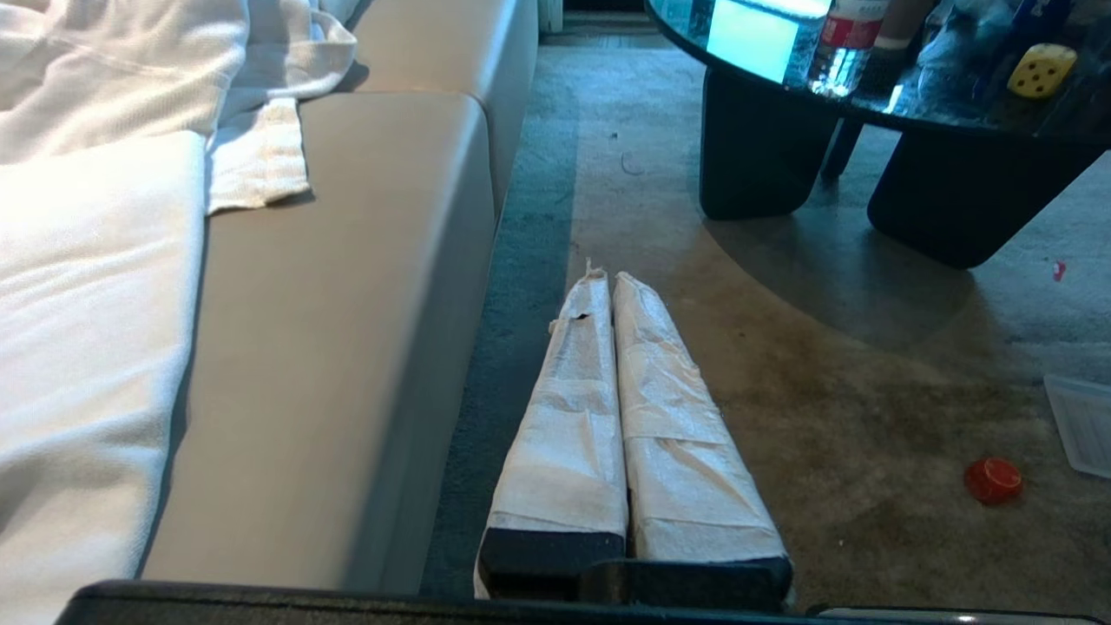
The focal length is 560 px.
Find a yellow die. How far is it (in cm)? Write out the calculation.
Position in the image: (1047, 62)
Opposite edges: (1021, 57), (1061, 82)
Apparent size = sqrt((1061 - 1021)^2 + (82 - 57)^2) = 47 px
Real size: about 5.5 cm
Distance = focal length * real size / apparent size = 560 * 5.5 / 47 = 65.5 cm
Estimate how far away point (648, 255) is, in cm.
116.2
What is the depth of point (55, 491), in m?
0.333
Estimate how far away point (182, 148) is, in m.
0.558
